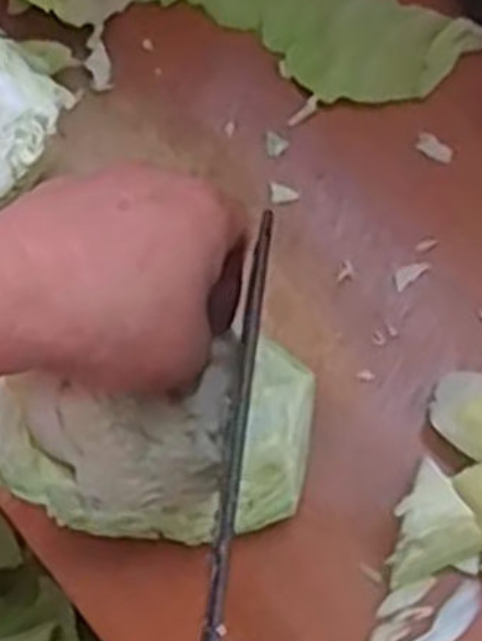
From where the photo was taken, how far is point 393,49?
19.67 inches

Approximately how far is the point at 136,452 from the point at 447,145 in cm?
20.3

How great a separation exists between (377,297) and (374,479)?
0.077 m

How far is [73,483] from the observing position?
0.398 metres

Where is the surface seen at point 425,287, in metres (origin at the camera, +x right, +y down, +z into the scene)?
(0.079, -0.014, 0.475)

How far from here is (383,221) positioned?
1.585 ft

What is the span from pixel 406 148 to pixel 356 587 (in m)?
0.193

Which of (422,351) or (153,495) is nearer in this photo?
(153,495)

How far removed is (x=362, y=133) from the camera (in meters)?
0.493

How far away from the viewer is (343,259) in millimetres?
478

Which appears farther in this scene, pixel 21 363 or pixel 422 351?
pixel 422 351

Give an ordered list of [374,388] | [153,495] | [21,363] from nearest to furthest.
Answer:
[21,363] → [153,495] → [374,388]

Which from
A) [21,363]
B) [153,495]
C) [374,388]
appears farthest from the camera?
[374,388]

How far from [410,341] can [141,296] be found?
166 mm

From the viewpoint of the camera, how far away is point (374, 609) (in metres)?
0.438

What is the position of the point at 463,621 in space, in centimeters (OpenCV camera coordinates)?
(8.7, 11.7, 43.5)

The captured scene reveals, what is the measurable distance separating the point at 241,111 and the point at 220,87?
16 mm

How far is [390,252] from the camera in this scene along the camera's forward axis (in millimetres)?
479

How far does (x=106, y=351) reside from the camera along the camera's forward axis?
1.100ft

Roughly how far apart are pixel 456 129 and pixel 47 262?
243 mm

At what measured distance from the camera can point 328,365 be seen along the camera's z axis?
1.530ft

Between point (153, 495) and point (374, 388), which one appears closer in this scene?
point (153, 495)

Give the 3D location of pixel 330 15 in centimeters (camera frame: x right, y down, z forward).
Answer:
(4.1, -14.2, 50.5)
